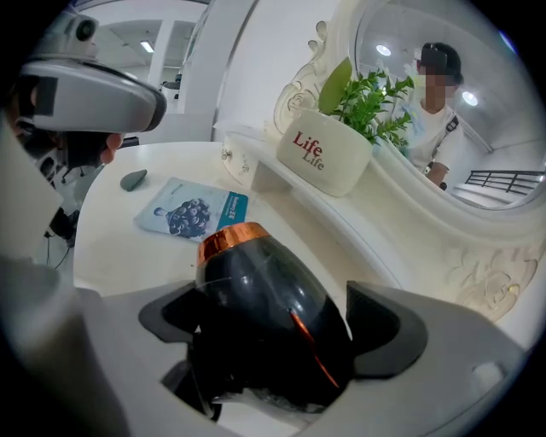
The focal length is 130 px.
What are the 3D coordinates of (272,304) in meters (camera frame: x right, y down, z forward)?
(0.000, 0.059, 0.078)

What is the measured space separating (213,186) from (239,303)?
0.680 ft

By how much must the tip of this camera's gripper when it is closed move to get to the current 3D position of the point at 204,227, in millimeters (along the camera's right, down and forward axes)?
(-85, -41, 54)

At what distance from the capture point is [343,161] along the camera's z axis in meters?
0.123

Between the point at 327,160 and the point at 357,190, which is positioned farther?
the point at 357,190

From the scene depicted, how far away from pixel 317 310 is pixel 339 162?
14.3 cm

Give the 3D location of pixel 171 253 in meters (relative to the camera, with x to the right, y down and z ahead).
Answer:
(-0.117, 0.042, 0.124)

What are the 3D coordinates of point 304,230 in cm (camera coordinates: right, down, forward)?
(5.9, 2.4, 23.3)

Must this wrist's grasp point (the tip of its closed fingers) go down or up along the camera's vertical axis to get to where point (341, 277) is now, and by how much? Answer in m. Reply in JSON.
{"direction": "down", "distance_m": 0.045}

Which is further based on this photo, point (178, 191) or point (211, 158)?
point (211, 158)

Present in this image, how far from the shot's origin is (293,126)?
0.461 ft

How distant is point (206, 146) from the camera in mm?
346

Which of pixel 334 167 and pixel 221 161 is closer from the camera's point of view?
pixel 334 167

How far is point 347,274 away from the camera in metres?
0.194

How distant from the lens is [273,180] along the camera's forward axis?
26.3 cm

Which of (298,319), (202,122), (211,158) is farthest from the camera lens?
(202,122)

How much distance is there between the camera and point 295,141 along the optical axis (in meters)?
0.142

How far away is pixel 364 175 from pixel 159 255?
303 mm

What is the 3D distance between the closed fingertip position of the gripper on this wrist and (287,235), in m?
0.112

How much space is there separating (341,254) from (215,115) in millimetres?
1263

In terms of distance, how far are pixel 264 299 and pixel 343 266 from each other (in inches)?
7.18

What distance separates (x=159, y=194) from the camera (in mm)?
164

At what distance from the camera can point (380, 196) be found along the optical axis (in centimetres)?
16.6

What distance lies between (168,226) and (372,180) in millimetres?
299

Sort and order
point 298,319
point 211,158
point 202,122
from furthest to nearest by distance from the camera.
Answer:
point 202,122 → point 211,158 → point 298,319

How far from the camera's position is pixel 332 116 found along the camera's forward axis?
0.134 m

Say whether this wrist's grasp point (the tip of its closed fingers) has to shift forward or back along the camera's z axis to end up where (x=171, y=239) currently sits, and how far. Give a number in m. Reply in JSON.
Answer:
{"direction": "forward", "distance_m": 0.027}
